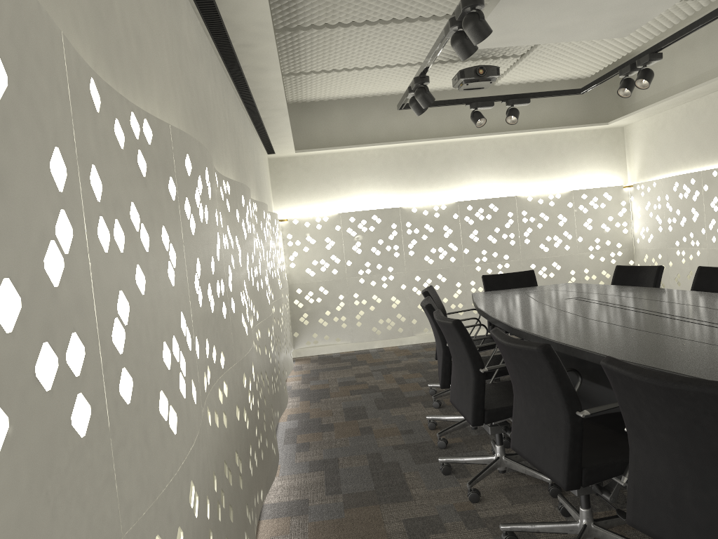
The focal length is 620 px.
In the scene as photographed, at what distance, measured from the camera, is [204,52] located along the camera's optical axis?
247 cm

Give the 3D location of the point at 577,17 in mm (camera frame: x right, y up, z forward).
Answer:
(1134, 1309, 3229)

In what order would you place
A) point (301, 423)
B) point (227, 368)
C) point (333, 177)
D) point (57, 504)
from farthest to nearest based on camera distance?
point (333, 177), point (301, 423), point (227, 368), point (57, 504)

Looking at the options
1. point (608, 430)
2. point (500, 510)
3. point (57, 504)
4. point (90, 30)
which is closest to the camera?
point (57, 504)

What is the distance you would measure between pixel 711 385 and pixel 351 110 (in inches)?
212

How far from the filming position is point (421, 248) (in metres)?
6.23

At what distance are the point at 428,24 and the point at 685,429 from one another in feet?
11.2

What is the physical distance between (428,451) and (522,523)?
1077 millimetres

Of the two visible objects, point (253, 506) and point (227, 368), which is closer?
point (227, 368)

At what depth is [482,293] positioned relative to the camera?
439cm

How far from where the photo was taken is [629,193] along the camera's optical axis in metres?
6.38

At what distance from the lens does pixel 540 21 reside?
324 cm

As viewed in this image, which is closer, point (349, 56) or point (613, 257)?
point (349, 56)

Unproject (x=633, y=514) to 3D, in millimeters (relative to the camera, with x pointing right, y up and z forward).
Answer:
(702, -625, 1589)

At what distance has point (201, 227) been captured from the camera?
1.60 meters

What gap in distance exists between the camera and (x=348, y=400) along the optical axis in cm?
440

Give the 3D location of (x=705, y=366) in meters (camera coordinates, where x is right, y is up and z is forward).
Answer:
(0.99, -0.28, 1.77)

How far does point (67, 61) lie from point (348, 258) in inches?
213

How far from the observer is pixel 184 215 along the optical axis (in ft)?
4.65

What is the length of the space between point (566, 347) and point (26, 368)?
202 centimetres

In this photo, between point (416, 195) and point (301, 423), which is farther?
point (416, 195)

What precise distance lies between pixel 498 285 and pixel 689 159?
7.29 ft

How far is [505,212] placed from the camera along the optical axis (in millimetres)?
6283
